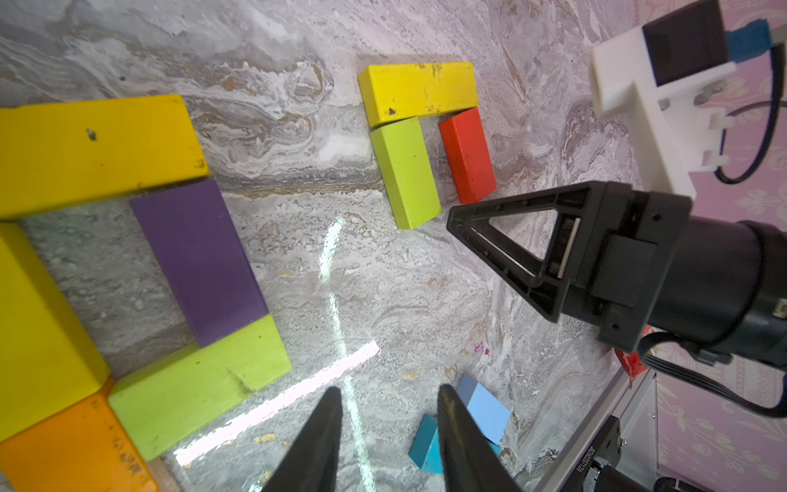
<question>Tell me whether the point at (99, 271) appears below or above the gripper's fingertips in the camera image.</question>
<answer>Above.</answer>
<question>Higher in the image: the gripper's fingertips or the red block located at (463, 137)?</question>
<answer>The red block located at (463, 137).</answer>
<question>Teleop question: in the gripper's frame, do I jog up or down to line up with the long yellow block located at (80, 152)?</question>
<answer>up</answer>
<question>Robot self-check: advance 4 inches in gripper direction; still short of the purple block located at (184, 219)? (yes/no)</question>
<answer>No.</answer>
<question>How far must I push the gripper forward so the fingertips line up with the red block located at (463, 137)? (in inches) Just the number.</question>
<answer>6</answer>
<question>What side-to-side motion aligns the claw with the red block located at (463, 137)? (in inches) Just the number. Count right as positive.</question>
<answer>+2</answer>
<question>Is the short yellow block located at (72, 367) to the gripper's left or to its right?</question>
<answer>left</answer>
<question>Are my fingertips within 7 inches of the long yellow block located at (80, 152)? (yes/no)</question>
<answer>Yes.</answer>
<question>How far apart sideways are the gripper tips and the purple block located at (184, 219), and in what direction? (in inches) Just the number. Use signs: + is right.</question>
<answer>-3</answer>
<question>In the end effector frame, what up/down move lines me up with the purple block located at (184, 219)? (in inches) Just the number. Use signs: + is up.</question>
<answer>+2</answer>
